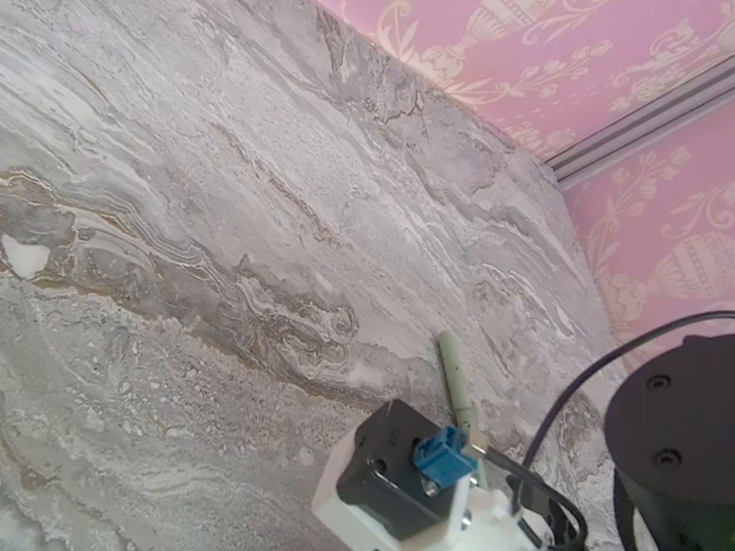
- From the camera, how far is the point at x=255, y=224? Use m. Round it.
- Roughly 0.37 meters
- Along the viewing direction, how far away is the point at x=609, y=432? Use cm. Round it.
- Roughly 18 centimeters
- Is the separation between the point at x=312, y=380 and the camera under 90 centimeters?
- Yep
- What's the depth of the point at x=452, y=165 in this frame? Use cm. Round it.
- Roughly 64 centimeters
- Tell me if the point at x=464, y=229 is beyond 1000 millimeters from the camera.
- Nope
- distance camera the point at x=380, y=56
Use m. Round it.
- Roughly 0.61 meters
